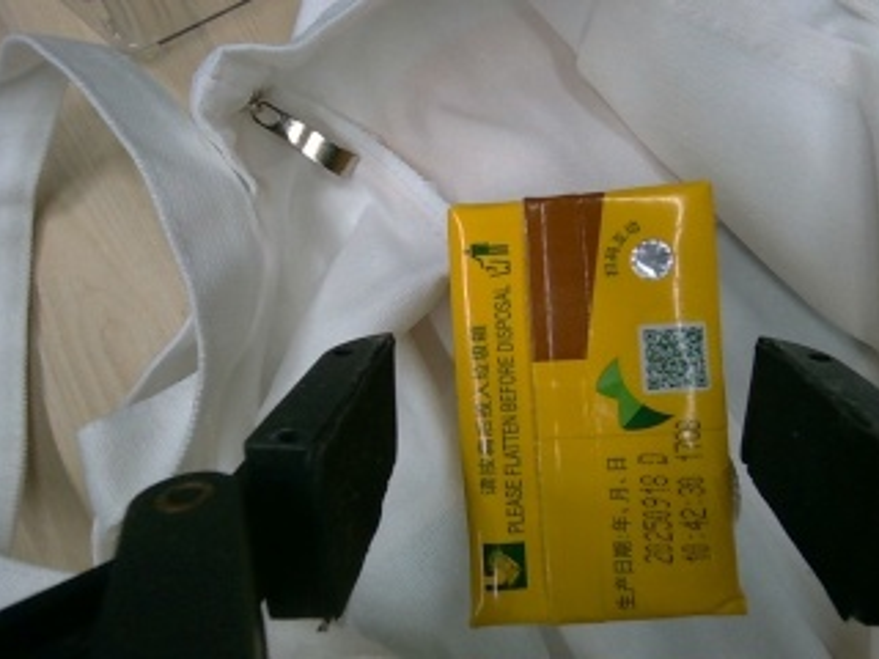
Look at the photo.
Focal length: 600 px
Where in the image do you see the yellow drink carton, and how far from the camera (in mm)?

594,405, 86 mm

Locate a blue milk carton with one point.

I don't see the blue milk carton anywhere in the frame.

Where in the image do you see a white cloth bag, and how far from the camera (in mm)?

811,152, 167 mm

